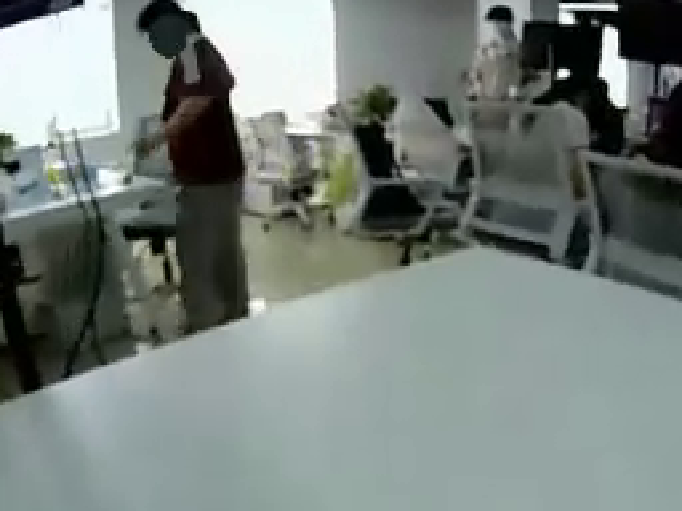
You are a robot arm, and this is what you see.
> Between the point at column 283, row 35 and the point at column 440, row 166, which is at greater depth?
The point at column 283, row 35
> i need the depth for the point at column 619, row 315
70 cm
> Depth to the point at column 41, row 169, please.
236 cm
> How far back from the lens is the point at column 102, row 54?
418 cm
